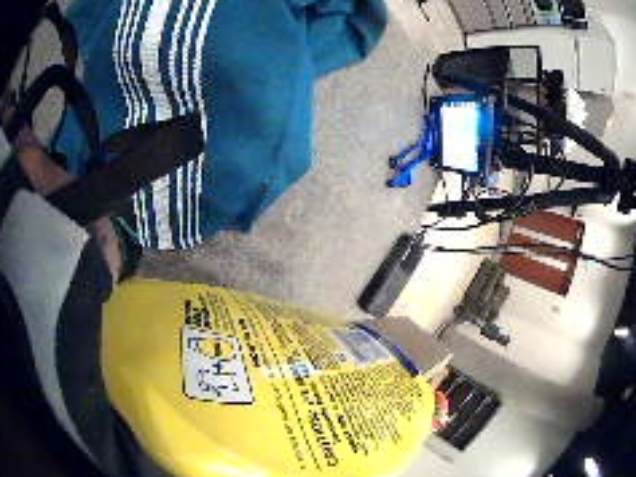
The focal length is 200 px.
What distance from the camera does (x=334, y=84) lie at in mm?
182

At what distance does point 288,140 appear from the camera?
0.340 ft

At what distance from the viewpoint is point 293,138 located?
0.104 metres

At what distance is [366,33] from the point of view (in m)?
0.137

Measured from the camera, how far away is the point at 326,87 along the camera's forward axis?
0.180 metres

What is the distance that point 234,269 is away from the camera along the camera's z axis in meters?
0.212

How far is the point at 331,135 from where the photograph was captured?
0.205 m
